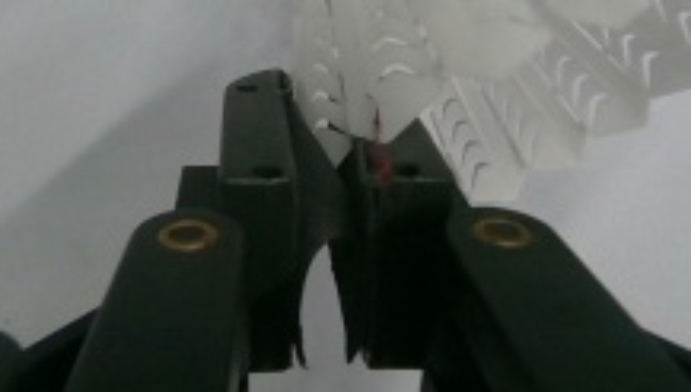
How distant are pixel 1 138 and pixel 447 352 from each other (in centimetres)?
7.8

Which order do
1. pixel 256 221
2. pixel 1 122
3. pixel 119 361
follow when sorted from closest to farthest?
pixel 119 361
pixel 256 221
pixel 1 122

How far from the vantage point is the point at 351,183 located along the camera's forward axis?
0.091 m

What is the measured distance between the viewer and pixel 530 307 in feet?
0.225

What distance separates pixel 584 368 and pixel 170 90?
82 mm

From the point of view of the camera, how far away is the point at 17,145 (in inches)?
4.26

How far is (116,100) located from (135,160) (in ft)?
0.036

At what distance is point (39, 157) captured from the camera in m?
0.109

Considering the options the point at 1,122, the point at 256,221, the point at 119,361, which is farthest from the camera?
the point at 1,122

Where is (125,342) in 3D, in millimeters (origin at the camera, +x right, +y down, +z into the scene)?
(-19, 13, 59)

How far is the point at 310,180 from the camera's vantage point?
9.4cm

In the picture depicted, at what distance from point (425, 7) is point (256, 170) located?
29mm

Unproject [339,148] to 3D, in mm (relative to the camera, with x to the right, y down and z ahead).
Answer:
(-1, -7, 98)

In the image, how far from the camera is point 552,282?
0.241 ft

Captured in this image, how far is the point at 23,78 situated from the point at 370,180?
0.064m

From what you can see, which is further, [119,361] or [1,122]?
[1,122]

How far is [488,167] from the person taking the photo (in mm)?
115

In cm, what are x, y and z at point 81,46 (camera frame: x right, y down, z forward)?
(-4.5, -2.6, 11.3)

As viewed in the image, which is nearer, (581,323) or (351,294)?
(581,323)

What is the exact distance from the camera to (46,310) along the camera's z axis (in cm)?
10.6

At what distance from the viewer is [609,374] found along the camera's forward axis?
60 millimetres

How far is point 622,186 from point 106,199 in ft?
0.325

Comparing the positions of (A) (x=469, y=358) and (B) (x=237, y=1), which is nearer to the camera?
(A) (x=469, y=358)
